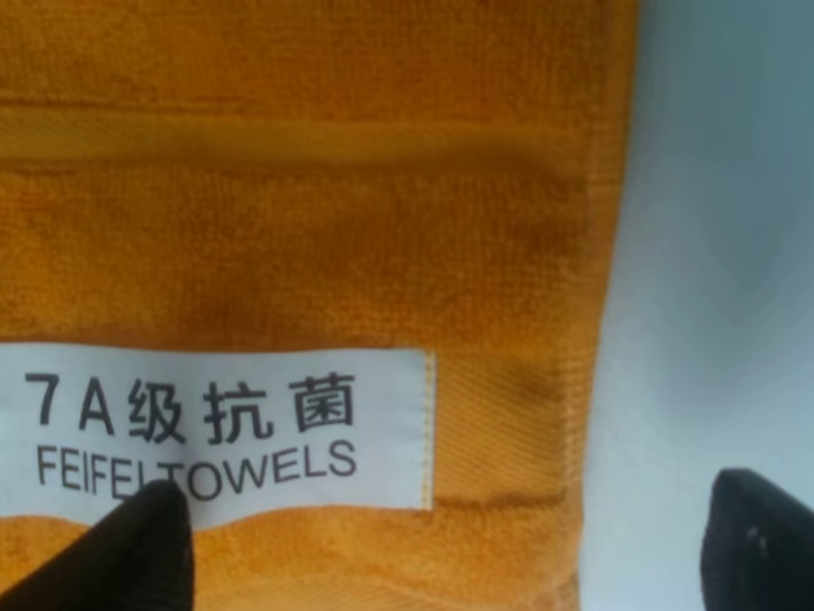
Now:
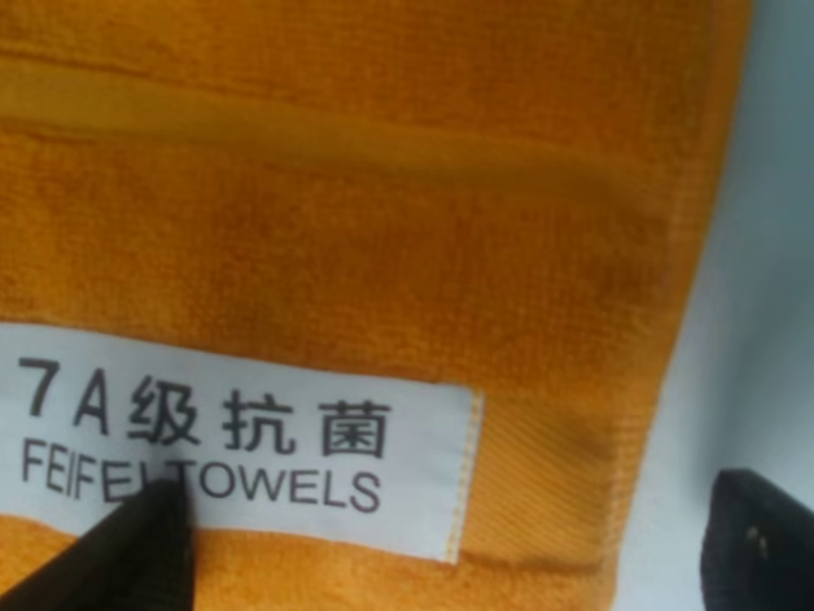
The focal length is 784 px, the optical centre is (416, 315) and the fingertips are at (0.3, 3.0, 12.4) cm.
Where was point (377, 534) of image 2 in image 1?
[358, 494]
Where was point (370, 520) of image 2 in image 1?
[349, 483]
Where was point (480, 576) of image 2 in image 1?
[453, 518]
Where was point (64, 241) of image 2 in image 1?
[55, 263]
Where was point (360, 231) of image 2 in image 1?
[313, 221]
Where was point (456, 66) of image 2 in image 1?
[380, 64]
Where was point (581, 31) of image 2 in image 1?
[486, 19]
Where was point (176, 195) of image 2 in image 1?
[147, 209]
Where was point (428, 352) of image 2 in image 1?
[380, 320]
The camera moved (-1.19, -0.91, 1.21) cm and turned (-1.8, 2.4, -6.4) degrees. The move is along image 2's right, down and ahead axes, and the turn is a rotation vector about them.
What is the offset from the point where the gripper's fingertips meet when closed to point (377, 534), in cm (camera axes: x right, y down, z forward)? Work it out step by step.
In image 1: (358, 494)
Lens distortion: small
Without the rotation = (358, 494) rotated by (1.8, -2.4, 6.4) degrees = (307, 460)
Parallax in y = 460 − 534 = -74 px
Pixels from centre = 460 − 315 = 145 px
Depth = (focal length × move down − pixels from centre × move ahead) / parallax = (784 × (-0.91) − 145 × 1.21) / (-74) = (-713.44 − 175.45) / (-74) = -888.89 / (-74) = 12.0 cm
Right of the camera = (x − centre x) × depth / focal length = (377 − 416) × 12.0 / 784 = -0.6 cm
Down from the camera = (y − centre y) × depth / focal length = (534 − 315) × 12.0 / 784 = 3.4 cm
Offset = (right, down, depth) − fingertips = (-0.6, 3.4, 12.0) − (0.3, 3.0, 12.4) = (-0.9, 0.4, -0.4) cm
Between the fingers? yes
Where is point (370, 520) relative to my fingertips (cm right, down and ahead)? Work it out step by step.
In image 1: (349, 483)
Lens distortion: small
Without the rotation = (349, 483) rotated by (1.8, -2.4, 6.4) degrees = (299, 448)
Parallax in y = 448 − 520 = -72 px
Pixels from centre = 448 − 315 = 133 px
Depth = (focal length × move down − pixels from centre × move ahead) / parallax = (784 × (-0.91) − 133 × 1.21) / (-72) = (-713.44 − 160.93) / (-72) = -874.37 / (-72) = 12.1 cm
Right of the camera = (x − centre x) × depth / focal length = (370 − 416) × 12.1 / 784 = -0.7 cm
Down from the camera = (y − centre y) × depth / focal length = (520 − 315) × 12.1 / 784 = 3.2 cm
Offset = (right, down, depth) − fingertips = (-0.7, 3.2, 12.1) − (0.3, 3.0, 12.4) = (-1.0, 0.2, -0.3) cm
Between the fingers? yes
